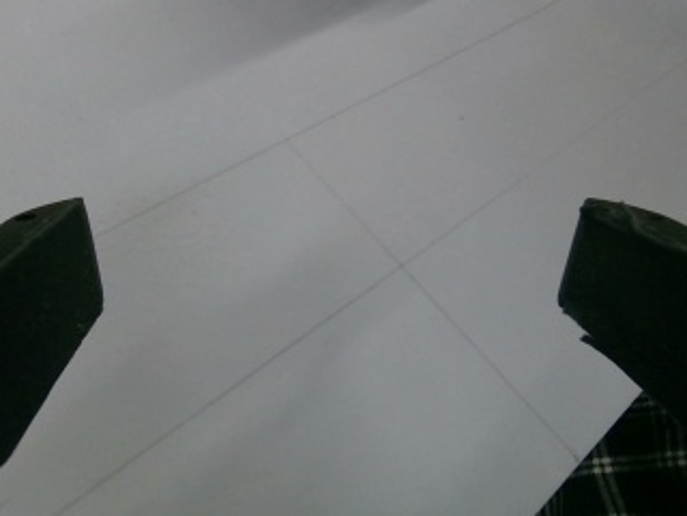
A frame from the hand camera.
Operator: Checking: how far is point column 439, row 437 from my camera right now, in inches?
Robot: I'd say 7.6 inches.
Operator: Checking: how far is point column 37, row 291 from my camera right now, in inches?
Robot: I'd say 2.6 inches.
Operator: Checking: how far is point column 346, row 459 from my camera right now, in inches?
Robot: I'd say 7.1 inches.
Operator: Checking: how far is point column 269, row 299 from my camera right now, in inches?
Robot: I'd say 8.1 inches.
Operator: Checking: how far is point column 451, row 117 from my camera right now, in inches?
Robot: I'd say 11.1 inches.
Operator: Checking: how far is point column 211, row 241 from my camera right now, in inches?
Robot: I'd say 8.4 inches.
